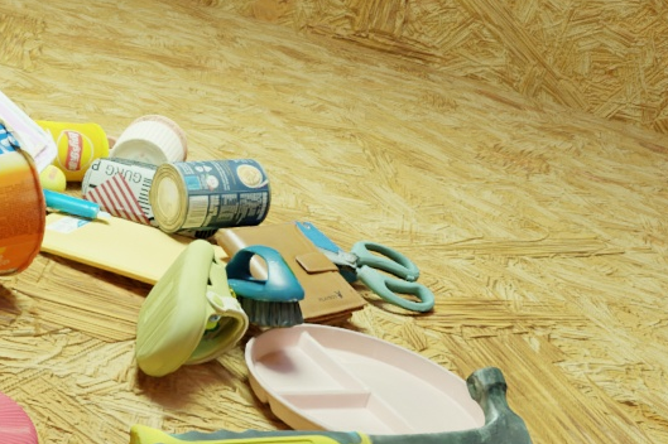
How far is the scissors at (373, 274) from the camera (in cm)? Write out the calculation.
Opposite edges: (325, 250), (433, 308)
Physical size across the view ≈ 13.3 cm
Apparent size = √((433 − 325)² + (308 − 250)²) = 123 px
Focal length ≈ 1160 px
Depth = focal length × physical size ÷ apparent size = 1160 × 13.3 ÷ 123 = 125.4 cm
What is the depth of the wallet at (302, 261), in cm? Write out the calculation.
Opposite edges: (238, 227), (345, 318)
Physical size across the view ≈ 14.2 cm
Apparent size = √((345 − 238)² + (318 − 227)²) = 140 px
Depth = focal length × physical size ÷ apparent size = 1160 × 14.2 ÷ 140 = 117.7 cm
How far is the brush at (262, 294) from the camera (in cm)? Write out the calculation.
Opposite edges: (265, 245), (265, 327)
Physical size across the view ≈ 7.6 cm
Apparent size = 327 − 245 = 82 px
Depth = focal length × physical size ÷ apparent size = 1160 × 7.6 ÷ 82 = 107.5 cm
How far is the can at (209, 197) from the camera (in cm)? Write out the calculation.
Opposite edges: (149, 200), (270, 195)
Physical size across the view ≈ 13.0 cm
Apparent size = √((270 − 149)² + (200 − 195)²) = 121 px
Depth = focal length × physical size ÷ apparent size = 1160 × 13.0 ÷ 121 = 124.6 cm
